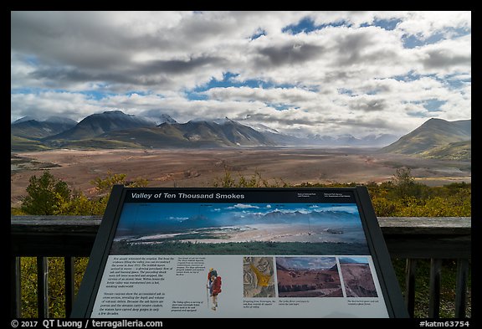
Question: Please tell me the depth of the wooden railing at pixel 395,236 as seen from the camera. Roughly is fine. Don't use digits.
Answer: Eight feet.

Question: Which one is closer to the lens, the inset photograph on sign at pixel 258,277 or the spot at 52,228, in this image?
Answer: The inset photograph on sign at pixel 258,277.

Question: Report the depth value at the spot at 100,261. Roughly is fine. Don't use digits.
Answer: Seven feet.

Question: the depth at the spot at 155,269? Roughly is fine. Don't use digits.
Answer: Seven feet.

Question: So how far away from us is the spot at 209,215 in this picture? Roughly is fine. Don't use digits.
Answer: Seven feet.

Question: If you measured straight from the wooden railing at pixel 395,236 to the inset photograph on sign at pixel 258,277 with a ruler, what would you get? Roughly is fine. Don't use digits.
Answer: Three feet.

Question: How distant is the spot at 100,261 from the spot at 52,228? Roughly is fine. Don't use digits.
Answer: Two feet.

